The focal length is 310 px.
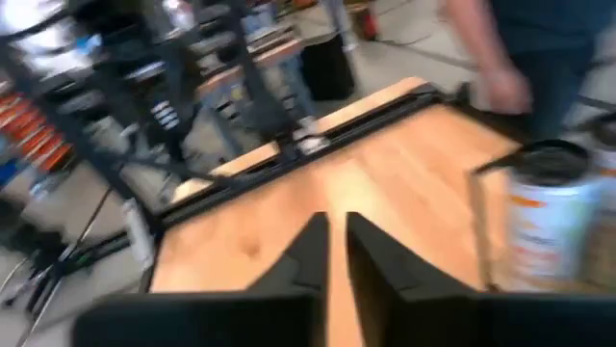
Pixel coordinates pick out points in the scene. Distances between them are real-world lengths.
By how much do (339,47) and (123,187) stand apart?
232.7 centimetres

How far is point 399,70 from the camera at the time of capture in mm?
2917

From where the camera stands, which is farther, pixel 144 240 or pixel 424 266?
pixel 144 240

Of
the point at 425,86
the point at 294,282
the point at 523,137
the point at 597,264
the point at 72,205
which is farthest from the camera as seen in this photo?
the point at 72,205

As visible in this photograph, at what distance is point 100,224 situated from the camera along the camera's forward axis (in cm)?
277.8

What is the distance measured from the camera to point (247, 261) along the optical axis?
1.807 ft

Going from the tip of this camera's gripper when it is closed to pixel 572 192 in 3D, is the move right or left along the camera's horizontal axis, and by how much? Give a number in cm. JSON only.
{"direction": "right", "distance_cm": 16.5}

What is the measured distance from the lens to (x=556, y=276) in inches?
10.22

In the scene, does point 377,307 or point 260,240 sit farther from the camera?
point 260,240

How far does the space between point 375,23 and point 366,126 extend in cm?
365.8

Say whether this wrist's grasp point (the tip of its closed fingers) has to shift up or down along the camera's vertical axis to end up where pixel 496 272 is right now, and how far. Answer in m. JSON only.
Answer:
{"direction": "down", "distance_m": 0.086}

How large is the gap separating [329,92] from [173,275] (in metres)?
2.479

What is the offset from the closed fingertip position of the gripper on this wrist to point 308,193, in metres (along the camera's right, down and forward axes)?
(-0.010, 0.018, 0.532)

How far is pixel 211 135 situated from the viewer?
2.349 meters

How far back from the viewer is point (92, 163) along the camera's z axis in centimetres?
61.3

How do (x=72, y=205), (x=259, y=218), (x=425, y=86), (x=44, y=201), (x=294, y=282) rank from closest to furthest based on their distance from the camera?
(x=294, y=282) < (x=259, y=218) < (x=425, y=86) < (x=72, y=205) < (x=44, y=201)

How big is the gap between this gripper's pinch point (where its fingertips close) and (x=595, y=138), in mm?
231

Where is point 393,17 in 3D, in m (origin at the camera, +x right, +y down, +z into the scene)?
(1.097, -2.029, 4.038)

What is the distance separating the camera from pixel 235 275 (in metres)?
0.537

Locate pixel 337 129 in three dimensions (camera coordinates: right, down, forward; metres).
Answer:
(0.071, -0.111, 0.772)

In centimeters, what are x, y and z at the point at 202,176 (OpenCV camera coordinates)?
(-23.6, 0.4, 70.3)

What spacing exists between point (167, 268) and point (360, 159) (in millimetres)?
449

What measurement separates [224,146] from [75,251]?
1.362 m

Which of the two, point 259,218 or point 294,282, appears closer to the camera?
point 294,282

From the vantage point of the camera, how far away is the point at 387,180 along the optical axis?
22.91 inches

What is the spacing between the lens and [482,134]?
58.0 cm

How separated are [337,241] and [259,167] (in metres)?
0.697
